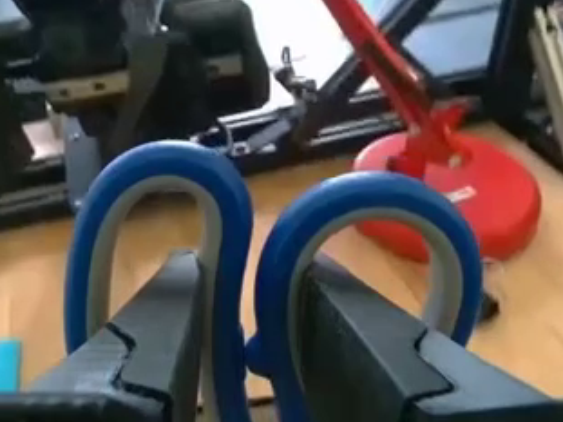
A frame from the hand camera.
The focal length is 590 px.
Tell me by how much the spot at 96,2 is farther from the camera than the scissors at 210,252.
18.2 cm

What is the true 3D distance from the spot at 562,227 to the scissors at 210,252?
44.9 cm

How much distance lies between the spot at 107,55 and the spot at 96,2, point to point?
2.7 cm

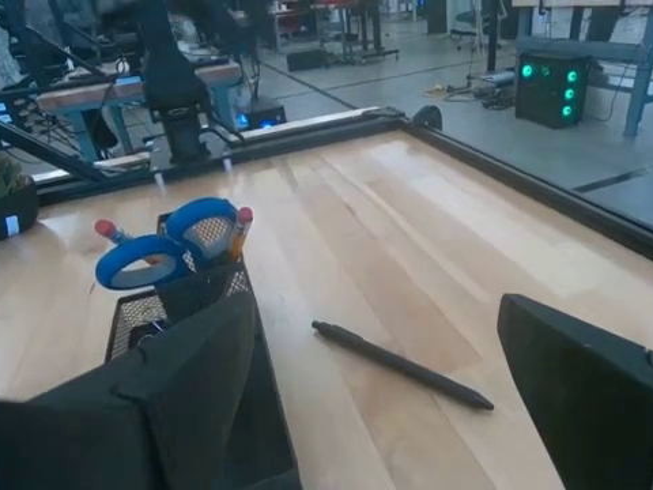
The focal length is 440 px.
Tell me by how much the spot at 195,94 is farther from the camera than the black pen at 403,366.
35.3 cm

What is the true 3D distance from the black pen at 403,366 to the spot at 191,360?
25.5 cm

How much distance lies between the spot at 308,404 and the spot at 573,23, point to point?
386.8 cm

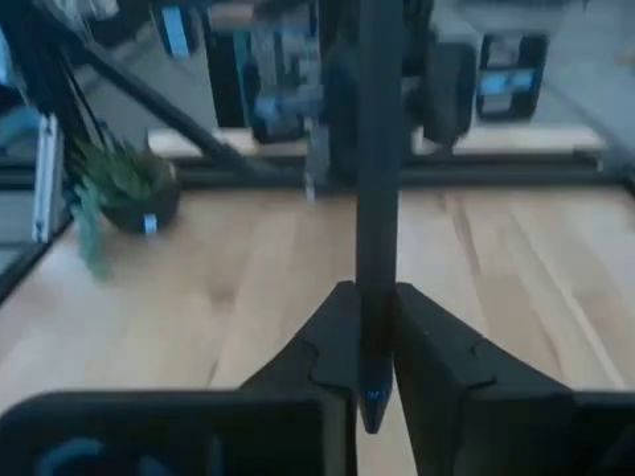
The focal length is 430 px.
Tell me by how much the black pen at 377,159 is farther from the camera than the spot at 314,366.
2.6 cm

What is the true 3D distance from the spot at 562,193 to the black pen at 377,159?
54.9 cm

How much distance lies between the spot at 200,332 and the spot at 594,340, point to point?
35.0 cm

